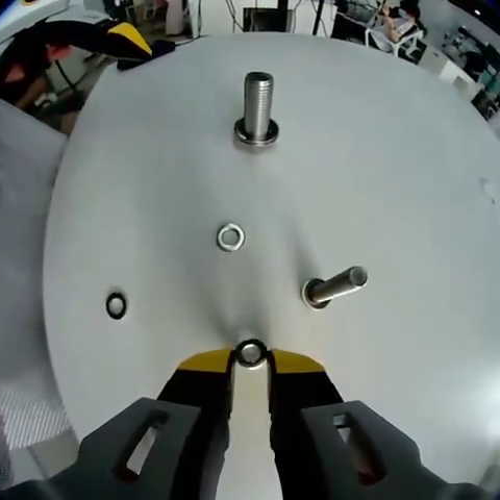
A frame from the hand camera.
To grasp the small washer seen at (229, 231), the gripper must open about 1.8cm.
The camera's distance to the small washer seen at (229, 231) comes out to 14.6cm.
